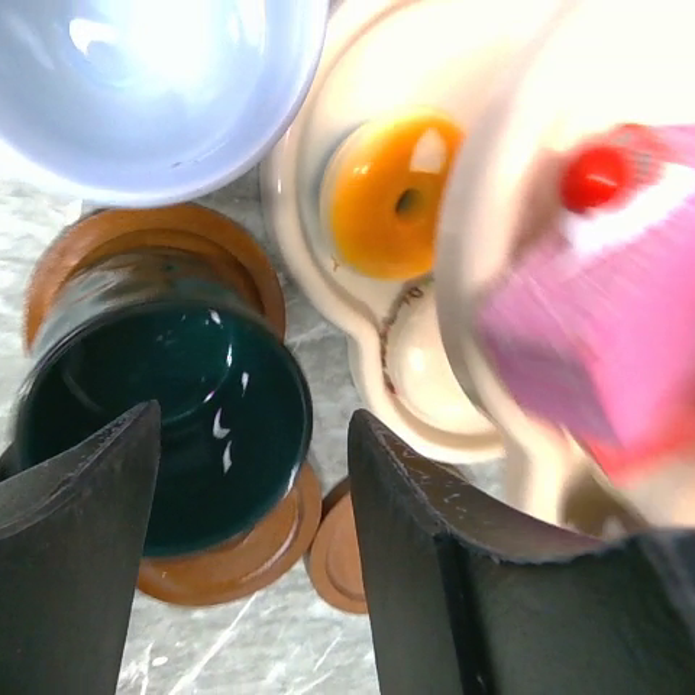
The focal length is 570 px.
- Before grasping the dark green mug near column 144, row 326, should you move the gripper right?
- Nope
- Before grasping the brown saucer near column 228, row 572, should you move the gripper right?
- Nope
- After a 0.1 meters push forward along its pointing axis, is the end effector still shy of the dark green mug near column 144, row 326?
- Nope
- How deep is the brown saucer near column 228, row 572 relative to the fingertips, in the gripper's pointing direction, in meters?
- 0.021 meters.
